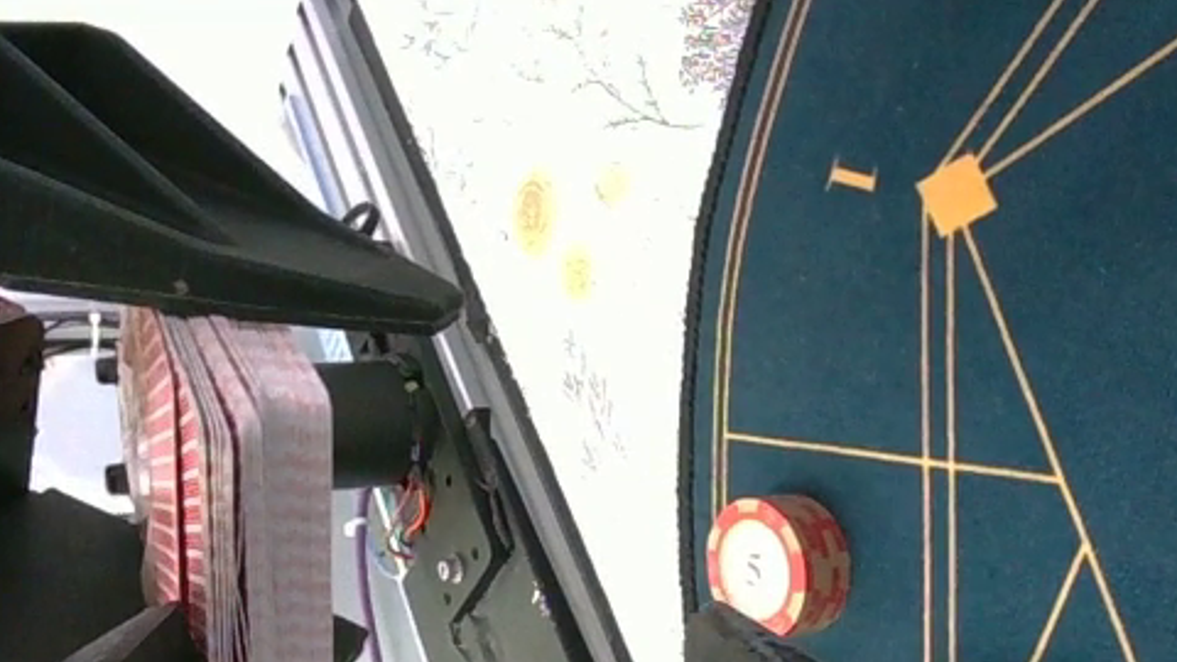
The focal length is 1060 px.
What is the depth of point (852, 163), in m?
0.274
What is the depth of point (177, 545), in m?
0.154
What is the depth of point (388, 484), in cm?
52.7
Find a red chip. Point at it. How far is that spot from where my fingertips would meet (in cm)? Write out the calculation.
Where the fingertips would meet: at (438, 618), depth ≈ 14.9 cm
Red chip: at (776, 538), depth ≈ 28.8 cm
Ahead = object depth - fingertip depth = 28.8 - 14.9 = 13.9 cm
Right of the fingertips ≈ 9.1 cm
Down from the fingertips ≈ -0.5 cm
Total distance = √(ahead² + right² + down²) = √(13.9² + 9.1² + (-0.5)²) = 16.6 cm
